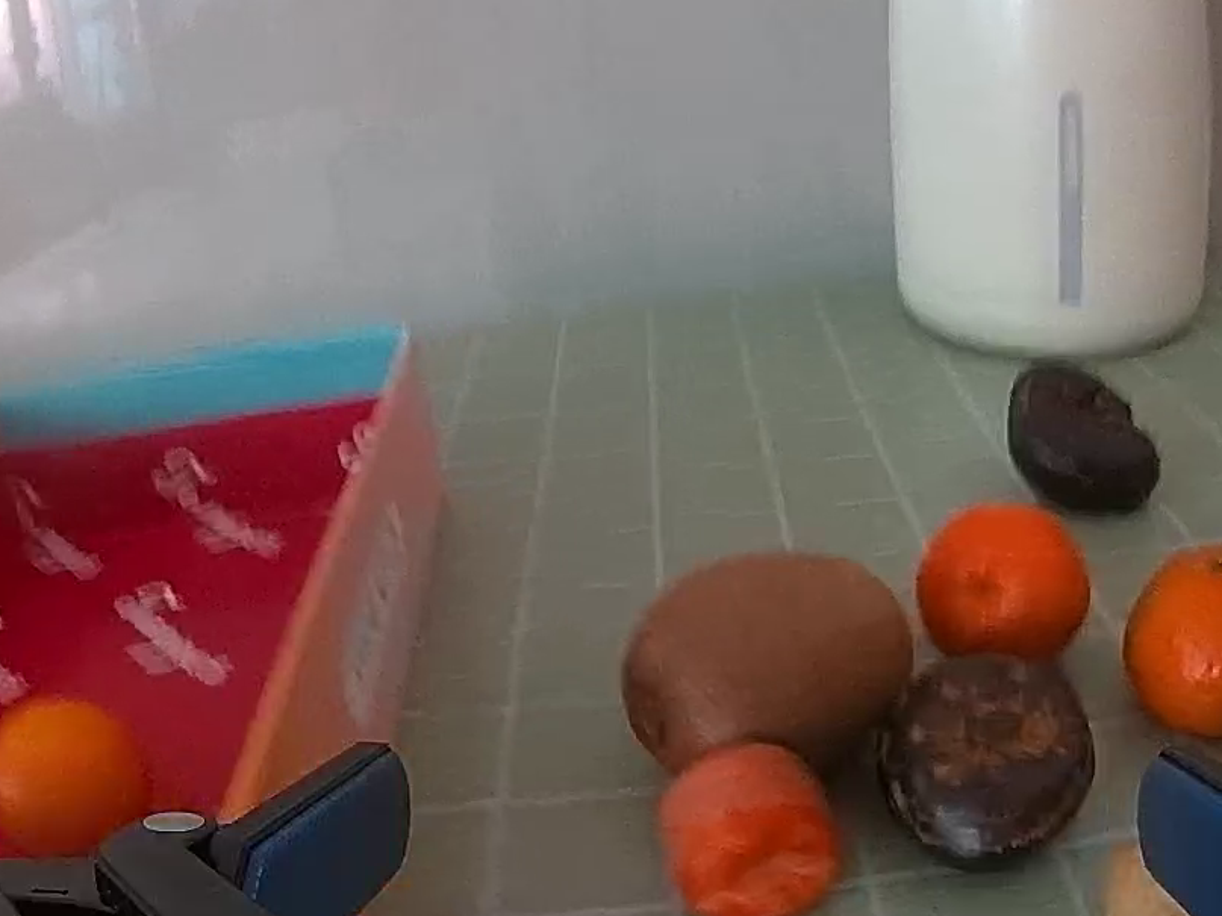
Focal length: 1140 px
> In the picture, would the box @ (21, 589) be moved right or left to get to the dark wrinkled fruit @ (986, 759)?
right
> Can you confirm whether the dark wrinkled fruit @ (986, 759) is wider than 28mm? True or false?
true
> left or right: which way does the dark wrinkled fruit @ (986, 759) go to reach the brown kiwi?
left
